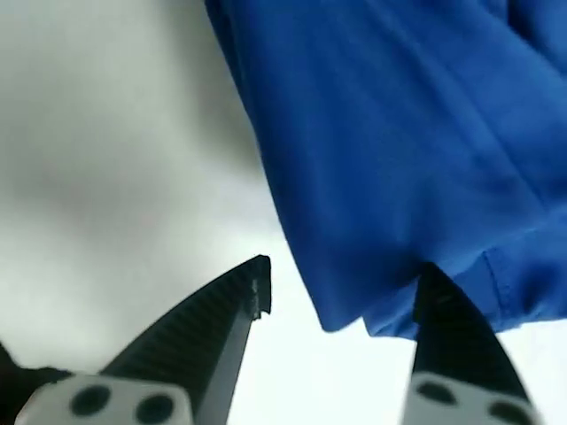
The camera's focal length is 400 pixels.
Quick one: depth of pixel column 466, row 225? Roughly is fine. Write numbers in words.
fourteen centimetres
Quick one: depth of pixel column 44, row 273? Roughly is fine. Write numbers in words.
sixteen centimetres
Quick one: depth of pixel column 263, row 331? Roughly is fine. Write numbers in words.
seventeen centimetres
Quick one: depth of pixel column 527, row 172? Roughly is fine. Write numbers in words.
fourteen centimetres
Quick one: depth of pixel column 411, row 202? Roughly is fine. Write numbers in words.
thirteen centimetres
